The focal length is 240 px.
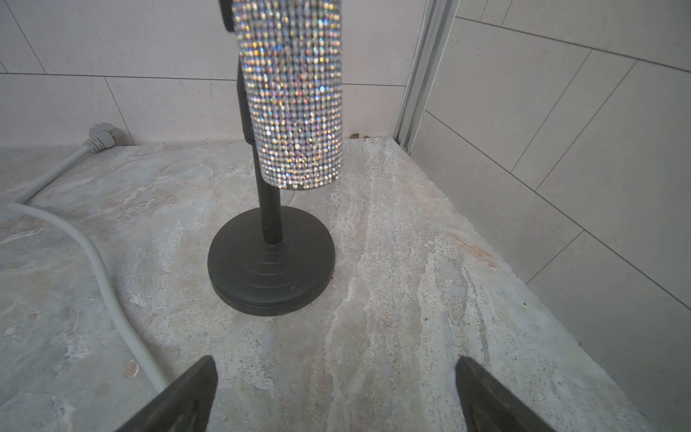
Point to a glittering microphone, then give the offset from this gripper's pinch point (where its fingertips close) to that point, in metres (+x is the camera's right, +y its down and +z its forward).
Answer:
(296, 94), offset (-0.015, -0.094, -0.010)

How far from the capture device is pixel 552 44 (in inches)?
9.72

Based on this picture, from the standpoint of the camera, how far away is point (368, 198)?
1.016ft

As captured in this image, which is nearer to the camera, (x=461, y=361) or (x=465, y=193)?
(x=461, y=361)

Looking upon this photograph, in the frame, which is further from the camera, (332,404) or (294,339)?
(294,339)

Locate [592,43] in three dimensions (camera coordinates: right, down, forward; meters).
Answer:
(0.233, -0.155, 0.220)

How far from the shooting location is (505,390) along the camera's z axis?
0.253ft

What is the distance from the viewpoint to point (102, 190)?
272mm

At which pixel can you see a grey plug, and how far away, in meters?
[103, 135], 0.327 meters

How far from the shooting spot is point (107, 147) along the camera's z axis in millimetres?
328

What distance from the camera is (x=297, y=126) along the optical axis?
3.58 inches

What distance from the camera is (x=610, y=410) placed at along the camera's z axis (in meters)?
0.170

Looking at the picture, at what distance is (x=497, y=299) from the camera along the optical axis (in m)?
0.225

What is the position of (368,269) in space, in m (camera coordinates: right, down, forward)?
(0.031, 0.038, 0.233)

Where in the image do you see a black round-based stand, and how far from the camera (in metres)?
(270,261), 0.203 metres

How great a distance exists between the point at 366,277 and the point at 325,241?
0.163 ft

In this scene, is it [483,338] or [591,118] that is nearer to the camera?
[483,338]

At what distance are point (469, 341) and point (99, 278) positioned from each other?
299mm

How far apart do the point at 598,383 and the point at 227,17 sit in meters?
0.311

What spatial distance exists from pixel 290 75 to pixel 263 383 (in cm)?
16.8
